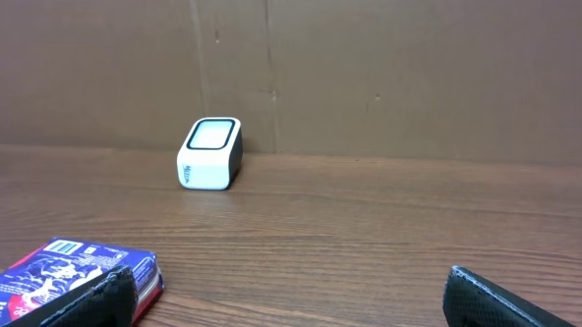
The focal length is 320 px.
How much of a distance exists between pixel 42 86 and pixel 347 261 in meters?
0.786

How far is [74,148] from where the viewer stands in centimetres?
74.4

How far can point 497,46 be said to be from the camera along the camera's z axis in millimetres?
510

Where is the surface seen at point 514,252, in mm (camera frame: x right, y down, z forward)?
(257, 103, 364)

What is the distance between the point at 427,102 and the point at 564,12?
222 mm

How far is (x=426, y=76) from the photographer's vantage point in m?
0.549

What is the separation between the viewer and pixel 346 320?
293 millimetres

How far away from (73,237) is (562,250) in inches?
24.10

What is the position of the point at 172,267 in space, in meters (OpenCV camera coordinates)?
(-0.138, 0.121, 0.367)

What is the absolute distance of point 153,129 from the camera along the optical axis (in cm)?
70.6

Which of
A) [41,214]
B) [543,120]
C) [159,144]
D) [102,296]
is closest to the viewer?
[102,296]

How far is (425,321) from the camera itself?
289 millimetres

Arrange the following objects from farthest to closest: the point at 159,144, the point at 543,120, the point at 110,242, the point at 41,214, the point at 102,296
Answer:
the point at 159,144
the point at 543,120
the point at 41,214
the point at 110,242
the point at 102,296

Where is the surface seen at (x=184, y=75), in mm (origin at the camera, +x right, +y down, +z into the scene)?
(-214, -178, 640)

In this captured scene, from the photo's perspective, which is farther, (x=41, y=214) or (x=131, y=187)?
(x=131, y=187)

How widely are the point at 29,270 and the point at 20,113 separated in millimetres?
690

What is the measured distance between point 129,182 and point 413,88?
0.534 meters

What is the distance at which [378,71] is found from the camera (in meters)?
0.562

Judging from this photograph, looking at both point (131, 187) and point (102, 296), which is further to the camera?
point (131, 187)

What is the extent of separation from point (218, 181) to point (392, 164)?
31.4 cm

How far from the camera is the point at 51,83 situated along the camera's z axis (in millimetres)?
715

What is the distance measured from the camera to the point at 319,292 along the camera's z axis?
1.067 ft

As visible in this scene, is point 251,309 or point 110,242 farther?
point 110,242
